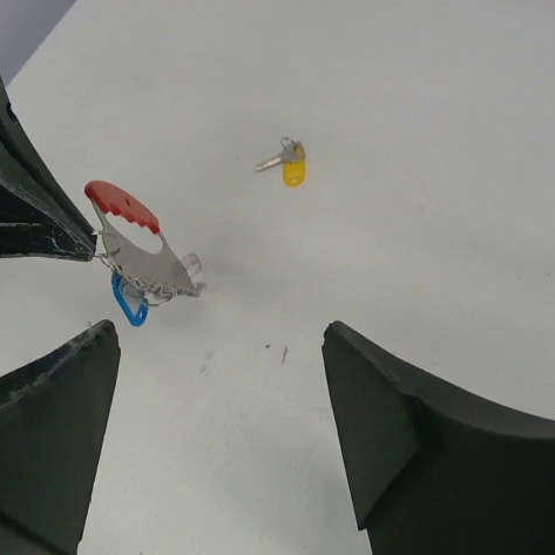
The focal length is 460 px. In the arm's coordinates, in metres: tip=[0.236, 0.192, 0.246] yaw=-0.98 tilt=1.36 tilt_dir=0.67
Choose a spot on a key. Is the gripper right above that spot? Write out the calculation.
Key: pixel (292, 153)
Where the gripper would land: (328, 428)
Error right in the picture ≈ -0.009 m
Error up in the picture ≈ 0.269 m
Picture right, in the arm's axes = (cos(yaw), sin(yaw)) = (cos(-0.98), sin(-0.98)) = (0.557, -0.830)
Picture up, in the arm's axes = (-sin(yaw), cos(yaw)) = (0.830, 0.557)
Move = error right × picture right + error up × picture up = -0.009 × (0.557, -0.830) + 0.269 × (0.830, 0.557) = (0.218, 0.157) m
New position = tip + move = (0.236, 0.192) + (0.218, 0.157) = (0.454, 0.349) m
Distance to move = √(0.218² + 0.157²) = 0.269 m
Lined up (within 0.02 m)? 0.269 ≥ 0.02, so no
